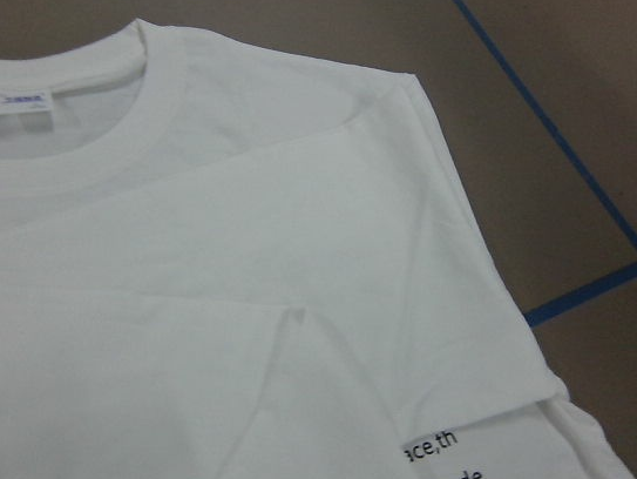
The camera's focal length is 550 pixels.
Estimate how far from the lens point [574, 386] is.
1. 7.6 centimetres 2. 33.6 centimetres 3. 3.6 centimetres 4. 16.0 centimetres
2. 33.6 centimetres

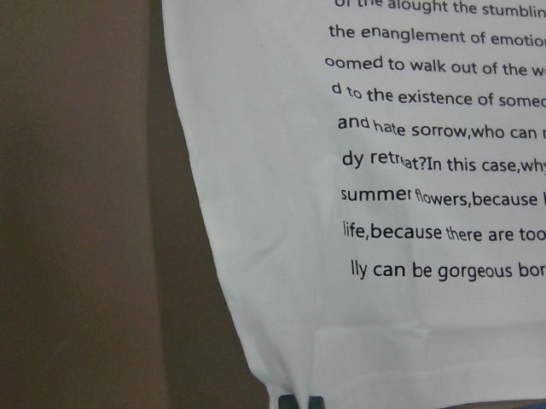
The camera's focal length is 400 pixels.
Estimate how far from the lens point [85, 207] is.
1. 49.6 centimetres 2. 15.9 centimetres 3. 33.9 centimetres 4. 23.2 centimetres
4. 23.2 centimetres

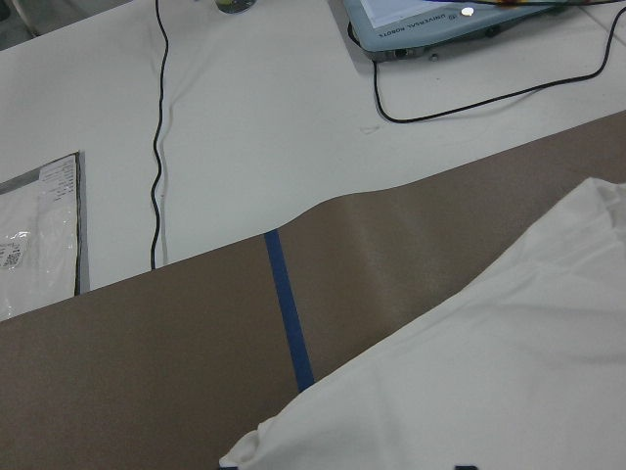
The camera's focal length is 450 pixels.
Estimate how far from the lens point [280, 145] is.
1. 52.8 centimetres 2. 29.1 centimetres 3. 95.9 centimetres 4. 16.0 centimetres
1. 52.8 centimetres

